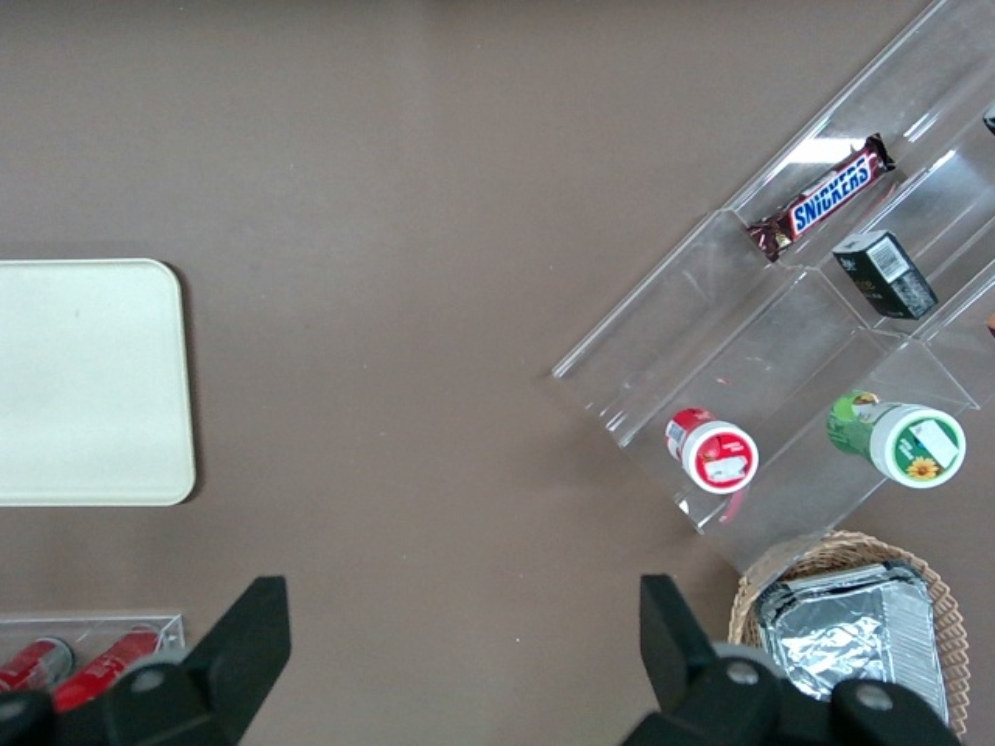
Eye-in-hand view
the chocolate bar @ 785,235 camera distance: 52.4 cm
